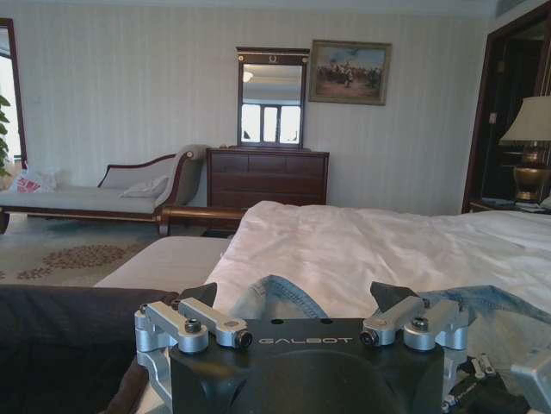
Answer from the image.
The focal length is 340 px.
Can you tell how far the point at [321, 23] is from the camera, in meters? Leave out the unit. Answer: 3.44
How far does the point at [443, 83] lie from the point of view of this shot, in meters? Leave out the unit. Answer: 3.53
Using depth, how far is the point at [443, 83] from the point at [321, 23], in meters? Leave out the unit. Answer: 1.42
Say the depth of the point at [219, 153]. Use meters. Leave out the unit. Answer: 3.22
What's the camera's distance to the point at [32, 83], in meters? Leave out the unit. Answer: 3.58
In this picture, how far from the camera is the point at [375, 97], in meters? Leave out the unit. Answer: 3.56
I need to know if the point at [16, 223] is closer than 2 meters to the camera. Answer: No.
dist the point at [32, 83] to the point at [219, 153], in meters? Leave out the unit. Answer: 2.23
